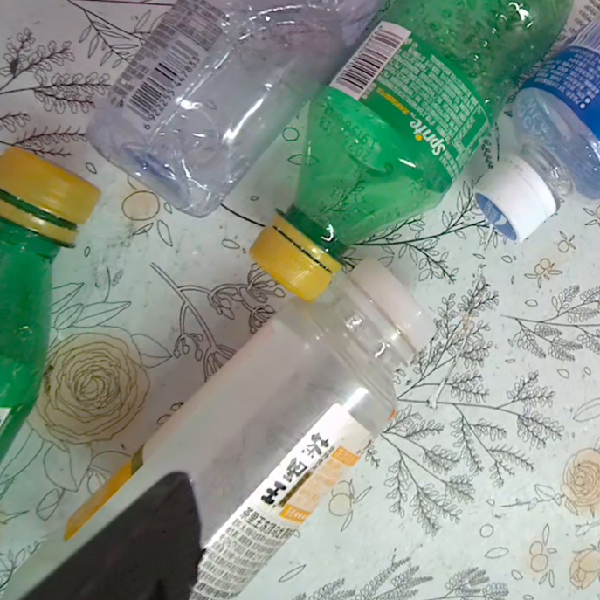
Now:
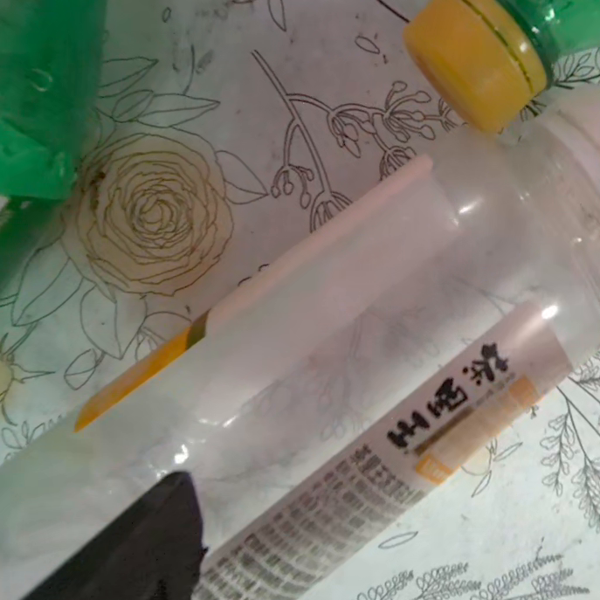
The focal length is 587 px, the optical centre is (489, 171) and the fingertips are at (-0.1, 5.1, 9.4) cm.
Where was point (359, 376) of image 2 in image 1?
[250, 464]
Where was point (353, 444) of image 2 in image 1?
[241, 509]
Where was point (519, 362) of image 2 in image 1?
[335, 439]
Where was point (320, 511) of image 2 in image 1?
[229, 559]
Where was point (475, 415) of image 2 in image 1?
[314, 475]
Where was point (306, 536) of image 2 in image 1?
[224, 581]
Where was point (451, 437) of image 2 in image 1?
[301, 492]
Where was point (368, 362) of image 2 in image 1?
[255, 454]
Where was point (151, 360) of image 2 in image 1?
[107, 487]
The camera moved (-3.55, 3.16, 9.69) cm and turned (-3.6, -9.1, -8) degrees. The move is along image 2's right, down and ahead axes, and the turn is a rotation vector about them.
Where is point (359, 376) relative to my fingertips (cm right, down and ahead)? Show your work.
In image 1: (250, 464)
Lens distortion: small, but non-square pixels can throw off triangulation
Depth ≈ 10.8 cm
Right of the camera ≈ -2.4 cm
Down from the camera ≈ 3.5 cm
From the fingertips = (right, down, depth) - fingertips = (-2.4, 3.5, 10.8) - (-0.1, 5.1, 9.4) = (-2.3, -1.6, 1.4) cm
Would closing now pinch that exact spot? no
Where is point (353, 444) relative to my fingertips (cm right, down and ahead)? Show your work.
In image 1: (241, 509)
Lens distortion: small, but non-square pixels can throw off triangulation
Depth ≈ 10.5 cm
Right of the camera ≈ -2.4 cm
Down from the camera ≈ 4.6 cm
From the fingertips = (right, down, depth) - fingertips = (-2.4, 4.6, 10.5) - (-0.1, 5.1, 9.4) = (-2.3, -0.5, 1.1) cm
Would closing now pinch that exact spot? maybe
